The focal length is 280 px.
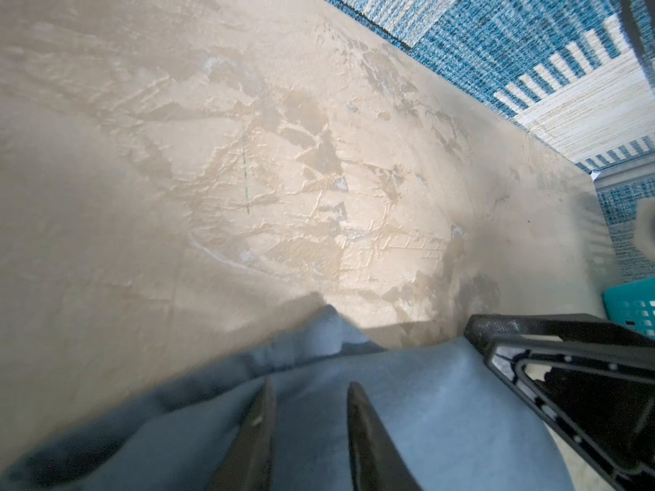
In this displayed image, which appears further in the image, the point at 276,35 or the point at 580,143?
the point at 580,143

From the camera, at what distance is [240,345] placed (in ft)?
0.34

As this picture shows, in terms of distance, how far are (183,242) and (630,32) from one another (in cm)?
43.6

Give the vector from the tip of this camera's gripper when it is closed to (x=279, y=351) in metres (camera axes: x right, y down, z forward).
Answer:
(-0.013, -0.009, 0.014)

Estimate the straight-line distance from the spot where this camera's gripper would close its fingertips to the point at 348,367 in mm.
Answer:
25

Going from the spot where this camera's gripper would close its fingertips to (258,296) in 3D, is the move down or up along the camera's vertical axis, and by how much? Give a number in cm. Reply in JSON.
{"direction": "up", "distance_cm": 2.9}

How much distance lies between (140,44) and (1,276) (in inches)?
3.60

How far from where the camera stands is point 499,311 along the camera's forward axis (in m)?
0.23

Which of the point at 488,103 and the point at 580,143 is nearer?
the point at 488,103

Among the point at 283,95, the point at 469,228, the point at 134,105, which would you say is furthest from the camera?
the point at 469,228

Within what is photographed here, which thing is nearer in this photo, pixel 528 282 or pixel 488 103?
pixel 528 282

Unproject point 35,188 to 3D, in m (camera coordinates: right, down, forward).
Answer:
(-0.088, -0.016, 0.077)

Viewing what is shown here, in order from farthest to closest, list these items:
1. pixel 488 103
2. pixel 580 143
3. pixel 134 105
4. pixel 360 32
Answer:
pixel 580 143 → pixel 488 103 → pixel 360 32 → pixel 134 105

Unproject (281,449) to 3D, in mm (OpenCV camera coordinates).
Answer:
(-16, 64, 93)

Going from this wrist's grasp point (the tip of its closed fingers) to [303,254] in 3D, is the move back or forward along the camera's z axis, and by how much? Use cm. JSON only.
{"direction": "forward", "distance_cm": 3.4}

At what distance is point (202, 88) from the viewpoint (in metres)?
0.12

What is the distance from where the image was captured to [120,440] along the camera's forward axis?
0.250ft

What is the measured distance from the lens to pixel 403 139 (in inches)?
7.85

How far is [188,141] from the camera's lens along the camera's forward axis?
0.353ft

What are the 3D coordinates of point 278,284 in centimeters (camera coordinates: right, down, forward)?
(-2.2, 1.6, 11.8)

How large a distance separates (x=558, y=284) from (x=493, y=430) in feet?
0.81

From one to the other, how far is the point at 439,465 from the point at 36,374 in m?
0.15

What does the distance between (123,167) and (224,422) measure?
3.44 inches

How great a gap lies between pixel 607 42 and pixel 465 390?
1.186 feet

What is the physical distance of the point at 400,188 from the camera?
0.607 ft

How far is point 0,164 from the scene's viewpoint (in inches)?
2.90

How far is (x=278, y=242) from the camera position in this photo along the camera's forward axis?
0.12 meters
